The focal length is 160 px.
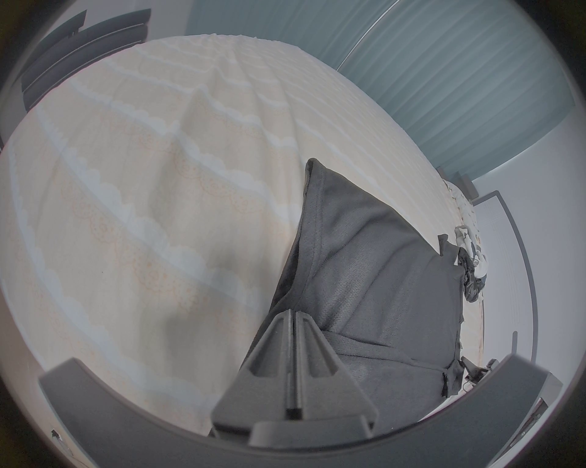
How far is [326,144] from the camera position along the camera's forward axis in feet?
0.691

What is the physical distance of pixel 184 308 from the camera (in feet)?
0.257

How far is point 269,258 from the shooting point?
0.379 ft

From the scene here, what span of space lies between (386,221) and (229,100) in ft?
0.834

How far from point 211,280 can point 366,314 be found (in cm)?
13.1

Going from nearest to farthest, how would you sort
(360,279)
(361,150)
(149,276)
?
(149,276) → (360,279) → (361,150)

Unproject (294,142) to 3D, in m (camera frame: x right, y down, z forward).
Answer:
(0.002, -0.107, 0.169)

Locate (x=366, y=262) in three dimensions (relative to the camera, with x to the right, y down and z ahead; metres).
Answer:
(0.072, 0.028, 0.144)

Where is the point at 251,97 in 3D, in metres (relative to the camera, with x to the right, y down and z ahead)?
(-0.055, -0.184, 0.169)

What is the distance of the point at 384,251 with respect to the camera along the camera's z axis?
0.543 feet

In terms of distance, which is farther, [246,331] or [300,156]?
[300,156]

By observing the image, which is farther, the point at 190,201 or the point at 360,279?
the point at 360,279

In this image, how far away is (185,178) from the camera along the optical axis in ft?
0.340

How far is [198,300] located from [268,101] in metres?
0.257

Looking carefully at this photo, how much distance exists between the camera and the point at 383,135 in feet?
1.341

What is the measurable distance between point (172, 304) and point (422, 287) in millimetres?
292

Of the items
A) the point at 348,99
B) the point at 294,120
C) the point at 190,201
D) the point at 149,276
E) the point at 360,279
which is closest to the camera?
the point at 149,276

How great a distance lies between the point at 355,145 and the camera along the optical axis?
0.858 feet

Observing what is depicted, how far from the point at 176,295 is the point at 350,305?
12.6cm

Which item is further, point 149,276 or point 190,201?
point 190,201

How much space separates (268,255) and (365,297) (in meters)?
0.097

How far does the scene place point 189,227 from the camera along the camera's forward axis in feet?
0.314

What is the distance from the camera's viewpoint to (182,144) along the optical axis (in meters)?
0.107
